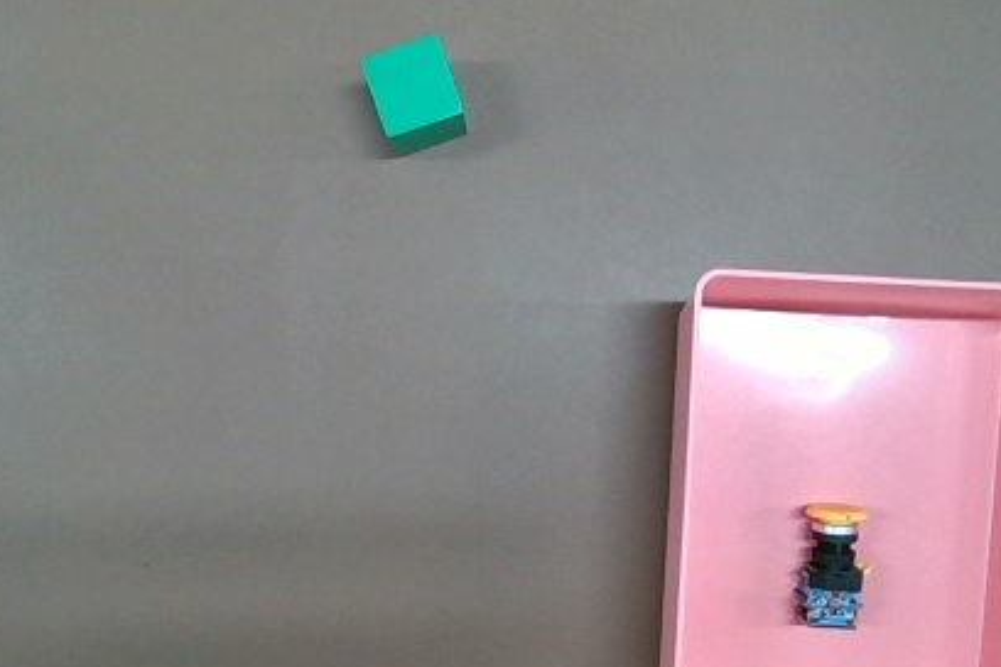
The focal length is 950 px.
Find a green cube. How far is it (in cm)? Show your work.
Position in the image: (410, 77)
Edges: (399, 47), (431, 142)
Apparent span = sqrt((431 - 399)**2 + (142 - 47)**2) = 100 px
Real span ~ 5.7 cm
Depth = focal length * real span / apparent span = 950 * 5.7 / 100 = 54.1 cm
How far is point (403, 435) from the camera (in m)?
0.629
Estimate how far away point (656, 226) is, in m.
0.623
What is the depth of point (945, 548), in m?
0.646
